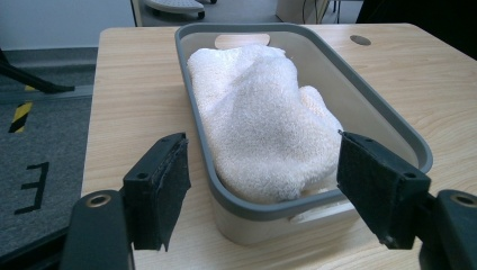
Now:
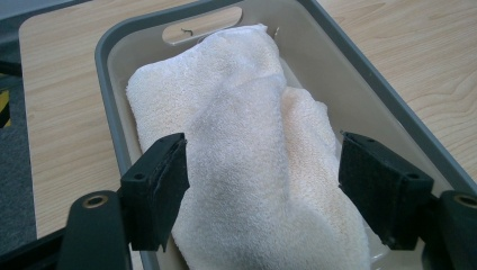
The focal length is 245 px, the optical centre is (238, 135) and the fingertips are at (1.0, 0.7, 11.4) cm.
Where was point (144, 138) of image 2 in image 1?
[199, 83]
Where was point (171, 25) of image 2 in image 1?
[223, 34]
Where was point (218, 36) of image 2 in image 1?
[254, 45]
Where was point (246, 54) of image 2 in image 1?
[273, 54]
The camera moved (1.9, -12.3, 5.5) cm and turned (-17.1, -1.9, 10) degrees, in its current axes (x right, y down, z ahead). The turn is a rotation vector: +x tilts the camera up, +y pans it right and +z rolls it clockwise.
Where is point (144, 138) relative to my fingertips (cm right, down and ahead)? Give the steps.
Match in image 1: (199, 83)
Lens distortion: small
Without the rotation = (199, 83) rotated by (17.1, 1.9, -10) degrees = (187, 8)
Shift in y = 8 − 138 = -130 px
Pixels from centre = 8 − 135 = -127 px
Depth = (focal length × move down − pixels from centre × move ahead) / shift = (245 × (-12.3) − (-127) × 5.5) / (-130) = (-3013.5 − (-698.5)) / (-130) = -2315 / (-130) = 17.8 cm
Right of the camera = (x − centre x) × depth / focal length = (144 − 238) × 17.8 / 245 = -6.8 cm
Down from the camera = (y − centre y) × depth / focal length = (138 − 135) × 17.8 / 245 = 0.2 cm
Offset = (right, down, depth) − fingertips = (-6.8, 0.2, 17.8) − (1.0, 0.7, 11.4) = (-7.8, -0.5, 6.4) cm
Would the fingertips close on that exact spot? no
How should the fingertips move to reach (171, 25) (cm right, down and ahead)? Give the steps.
Match in image 1: (223, 34)
Lens distortion: small
Without the rotation = (223, 34) rotated by (17.1, 1.9, -10) degrees = (201, -61)
Shift in y = -61 − 25 = -86 px
Pixels from centre = -61 − 135 = -196 px
Depth = (focal length × move down − pixels from centre × move ahead) / shift = (245 × (-12.3) − (-196) × 5.5) / (-86) = (-3013.5 − (-1078)) / (-86) = -1935.5 / (-86) = 22.5 cm
Right of the camera = (x − centre x) × depth / focal length = (171 − 238) × 22.5 / 245 = -6.2 cm
Down from the camera = (y − centre y) × depth / focal length = (25 − 135) × 22.5 / 245 = -10.1 cm
Offset = (right, down, depth) − fingertips = (-6.2, -10.1, 22.5) − (1.0, 0.7, 11.4) = (-7.2, -10.8, 11.1) cm
Would the fingertips close on that exact spot? no
